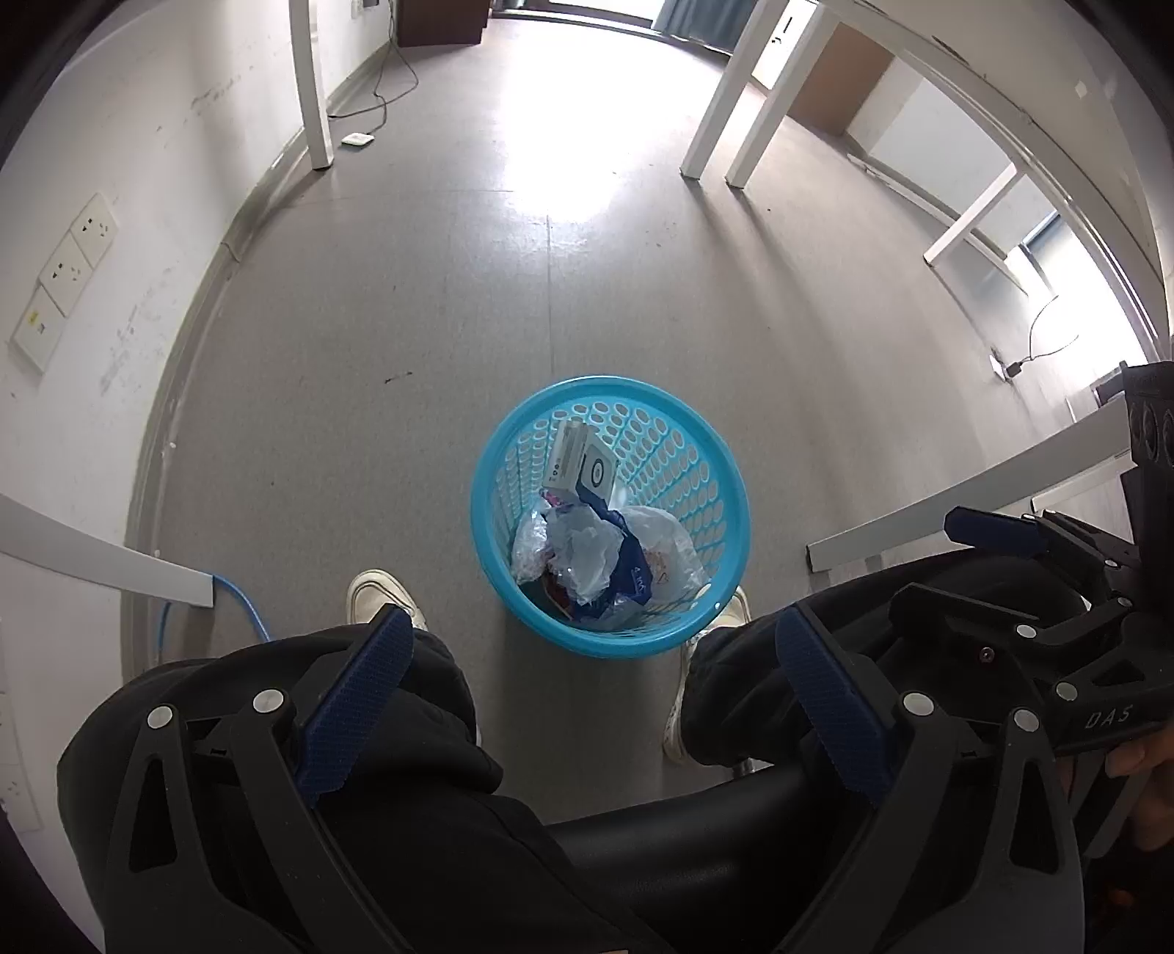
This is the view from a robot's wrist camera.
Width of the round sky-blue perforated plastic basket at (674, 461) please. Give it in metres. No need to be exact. Around 0.27 m across.
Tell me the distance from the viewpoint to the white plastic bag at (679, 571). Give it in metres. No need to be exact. Maybe 0.45 m.
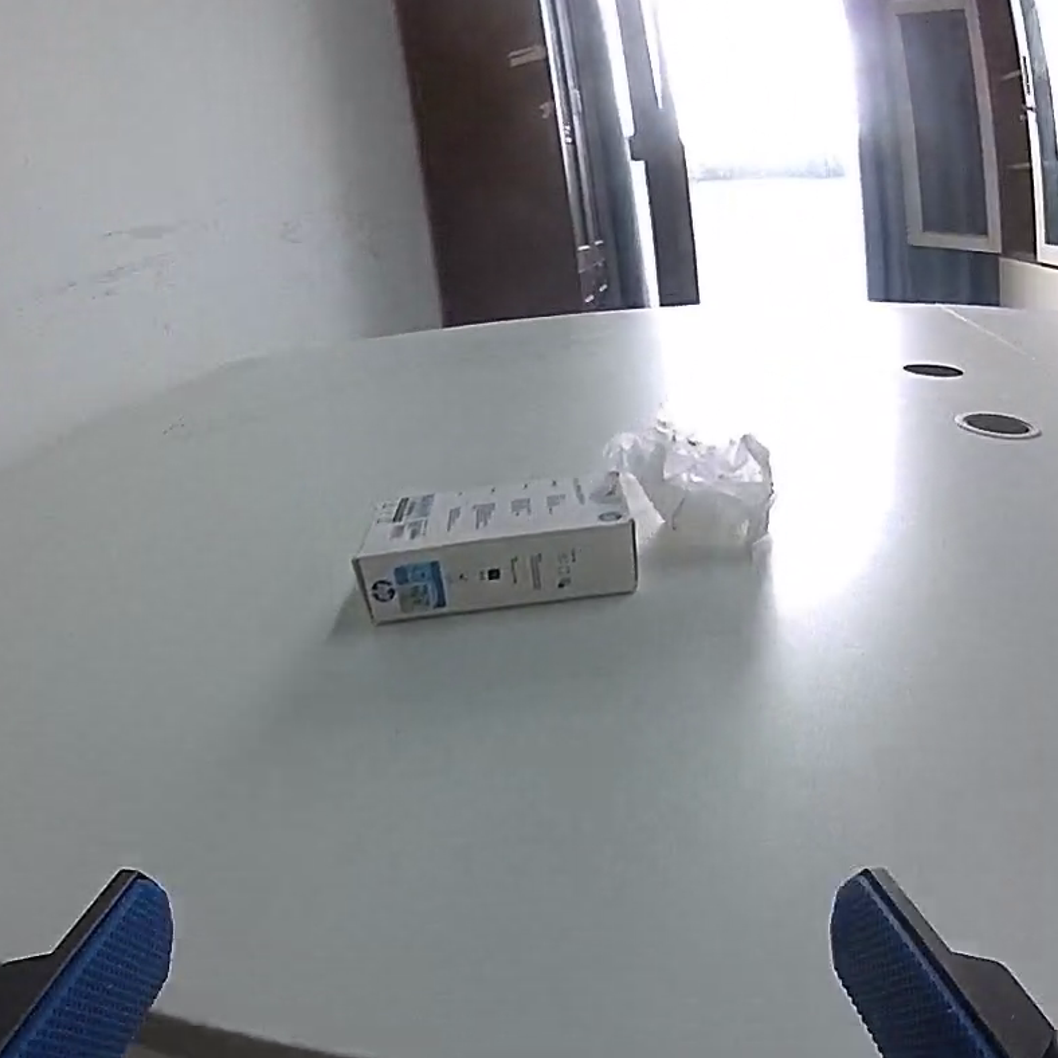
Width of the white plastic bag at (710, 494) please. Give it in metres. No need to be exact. Around 0.05 m across.
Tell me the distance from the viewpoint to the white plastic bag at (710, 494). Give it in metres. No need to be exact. Maybe 0.36 m.
